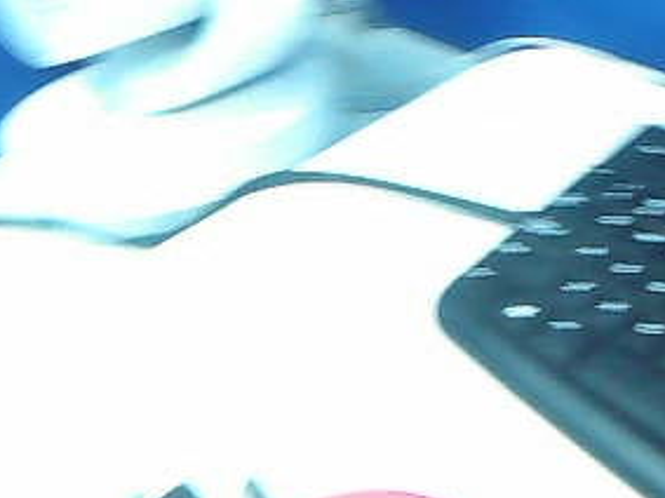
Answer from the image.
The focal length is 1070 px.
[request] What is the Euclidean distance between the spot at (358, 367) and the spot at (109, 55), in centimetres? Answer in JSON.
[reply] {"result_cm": 33.9}
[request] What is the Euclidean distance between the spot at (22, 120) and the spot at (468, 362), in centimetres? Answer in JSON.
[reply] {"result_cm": 38.9}
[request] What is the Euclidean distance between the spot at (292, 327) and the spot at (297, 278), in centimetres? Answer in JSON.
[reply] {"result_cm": 3.5}
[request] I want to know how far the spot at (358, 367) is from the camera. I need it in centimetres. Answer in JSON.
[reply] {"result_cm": 45.1}
